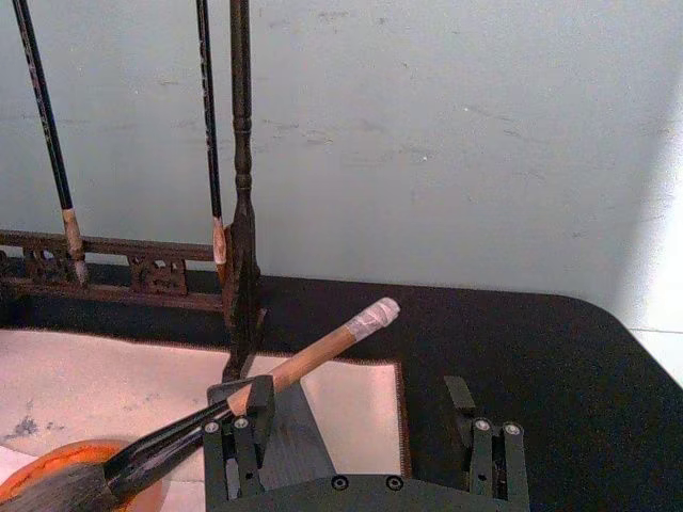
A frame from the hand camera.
From the viewpoint of this photo, the spot at x=674, y=355 is 52.9 cm away.
From the viewpoint of this photo, the spot at x=362, y=94 is 43.0 cm away.
From the viewpoint of this photo, the spot at x=393, y=372 is 36.4 cm away.
